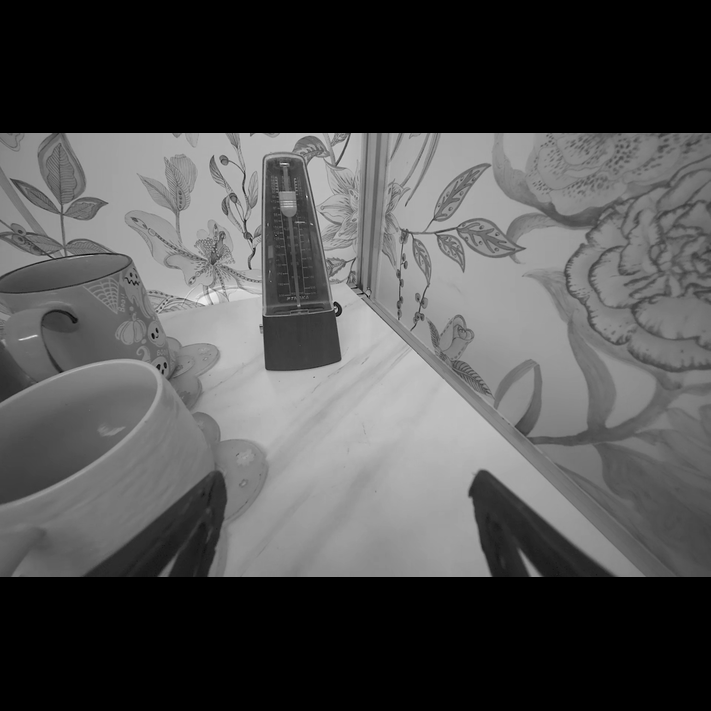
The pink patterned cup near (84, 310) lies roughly 0.237 m from the fingertips.
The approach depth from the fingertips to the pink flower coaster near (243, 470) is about 0.075 m.
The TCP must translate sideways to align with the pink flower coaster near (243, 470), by 0.081 m to the left.
